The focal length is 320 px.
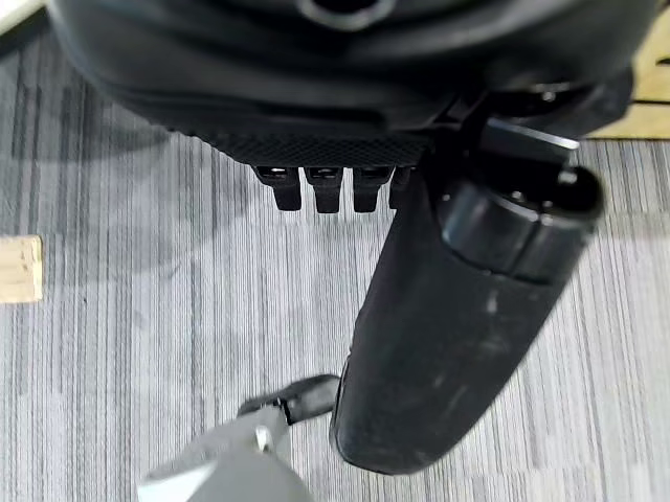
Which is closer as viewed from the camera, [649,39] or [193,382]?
[649,39]

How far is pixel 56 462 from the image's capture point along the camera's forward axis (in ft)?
1.791

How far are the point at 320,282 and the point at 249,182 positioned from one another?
23.9cm

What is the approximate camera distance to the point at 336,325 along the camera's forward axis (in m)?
0.601

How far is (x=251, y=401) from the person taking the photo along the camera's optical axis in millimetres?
571

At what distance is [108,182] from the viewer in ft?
1.962

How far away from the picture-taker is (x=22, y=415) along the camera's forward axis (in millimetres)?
547

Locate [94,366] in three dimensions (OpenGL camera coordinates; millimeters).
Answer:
(-451, -180, -564)

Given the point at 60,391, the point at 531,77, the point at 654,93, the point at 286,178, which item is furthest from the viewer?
the point at 60,391

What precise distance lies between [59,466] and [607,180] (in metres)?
1.184

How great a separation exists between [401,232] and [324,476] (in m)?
0.643

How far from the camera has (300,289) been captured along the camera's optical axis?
604 millimetres

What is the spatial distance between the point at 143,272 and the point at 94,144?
26.4 centimetres

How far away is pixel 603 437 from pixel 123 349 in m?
0.913

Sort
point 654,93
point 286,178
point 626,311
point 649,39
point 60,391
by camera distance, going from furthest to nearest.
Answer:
point 626,311 → point 60,391 → point 654,93 → point 649,39 → point 286,178

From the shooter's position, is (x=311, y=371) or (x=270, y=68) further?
(x=311, y=371)

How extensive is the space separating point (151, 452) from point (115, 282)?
30.6 cm

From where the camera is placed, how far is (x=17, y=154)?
588 mm

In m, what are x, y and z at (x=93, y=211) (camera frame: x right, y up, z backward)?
(-0.474, 0.098, -0.590)

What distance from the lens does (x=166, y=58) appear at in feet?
0.147

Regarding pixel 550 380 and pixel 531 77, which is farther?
pixel 550 380

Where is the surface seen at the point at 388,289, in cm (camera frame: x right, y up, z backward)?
(0.8, -0.5, -6.3)

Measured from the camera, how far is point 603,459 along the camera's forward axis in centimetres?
60.9
